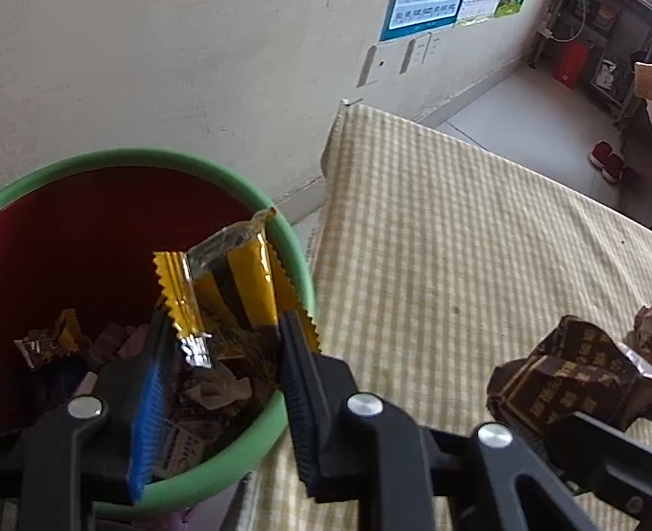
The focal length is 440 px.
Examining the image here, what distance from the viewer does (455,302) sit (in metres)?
0.33

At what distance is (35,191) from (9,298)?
9.2 centimetres

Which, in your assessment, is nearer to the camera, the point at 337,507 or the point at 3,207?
the point at 337,507

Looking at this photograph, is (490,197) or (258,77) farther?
(258,77)

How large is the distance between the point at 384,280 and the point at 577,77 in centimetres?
264.6

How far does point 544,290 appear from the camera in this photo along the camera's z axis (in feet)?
1.19

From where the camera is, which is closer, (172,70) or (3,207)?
(3,207)

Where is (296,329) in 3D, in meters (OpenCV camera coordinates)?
(-0.007, 0.016, 0.111)

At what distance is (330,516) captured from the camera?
211mm

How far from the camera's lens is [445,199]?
398 mm

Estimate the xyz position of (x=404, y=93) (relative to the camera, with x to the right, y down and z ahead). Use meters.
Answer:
(0.209, -0.413, 1.019)

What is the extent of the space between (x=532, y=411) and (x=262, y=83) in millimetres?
560

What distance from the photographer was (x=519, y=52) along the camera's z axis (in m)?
1.92

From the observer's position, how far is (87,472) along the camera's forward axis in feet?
0.21

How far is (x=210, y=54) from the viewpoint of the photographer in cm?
45.8

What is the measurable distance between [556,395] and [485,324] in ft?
0.67

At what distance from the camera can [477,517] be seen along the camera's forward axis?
6.6cm

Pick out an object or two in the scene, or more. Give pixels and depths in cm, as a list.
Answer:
- crinkled yellow-and-black foil wrapper (230, 280): 11.0 cm
